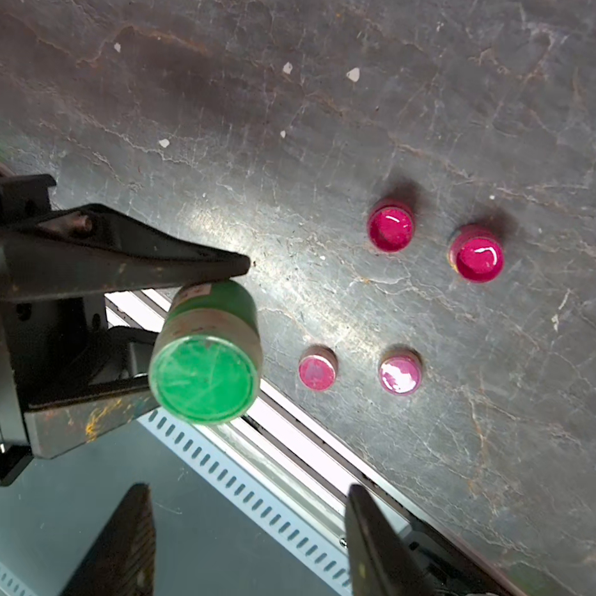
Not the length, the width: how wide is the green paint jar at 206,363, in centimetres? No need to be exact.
Best guess: 3 centimetres.
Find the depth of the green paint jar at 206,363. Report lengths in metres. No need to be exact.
That's 0.12 metres.
